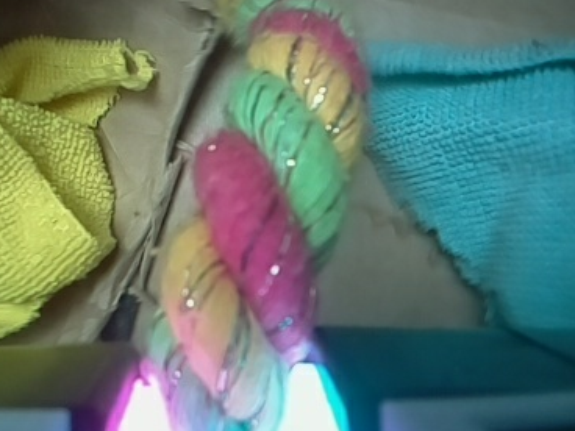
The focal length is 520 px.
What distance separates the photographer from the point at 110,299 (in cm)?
15.0

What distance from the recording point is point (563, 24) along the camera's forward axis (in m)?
0.142

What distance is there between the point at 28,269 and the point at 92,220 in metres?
0.027

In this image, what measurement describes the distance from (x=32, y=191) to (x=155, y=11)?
0.062 meters

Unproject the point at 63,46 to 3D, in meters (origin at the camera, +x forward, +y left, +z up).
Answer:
(0.145, 0.067, 0.051)

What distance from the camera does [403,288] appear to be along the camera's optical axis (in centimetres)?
15.2

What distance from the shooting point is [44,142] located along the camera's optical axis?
144 millimetres

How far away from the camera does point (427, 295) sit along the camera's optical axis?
151 mm

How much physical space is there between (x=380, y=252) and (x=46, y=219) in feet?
0.311

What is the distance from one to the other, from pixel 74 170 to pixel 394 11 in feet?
0.349

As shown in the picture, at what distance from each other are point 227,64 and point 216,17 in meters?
0.014

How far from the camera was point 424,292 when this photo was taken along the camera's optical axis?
15.1 cm

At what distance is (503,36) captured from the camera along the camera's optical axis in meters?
0.147

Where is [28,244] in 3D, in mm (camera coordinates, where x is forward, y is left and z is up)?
(130, 69, -8)

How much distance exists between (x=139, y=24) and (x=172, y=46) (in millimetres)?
13

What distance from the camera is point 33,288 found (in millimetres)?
133

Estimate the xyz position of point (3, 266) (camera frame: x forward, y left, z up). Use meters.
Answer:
(0.127, 0.074, -0.014)

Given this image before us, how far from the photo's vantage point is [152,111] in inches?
5.96
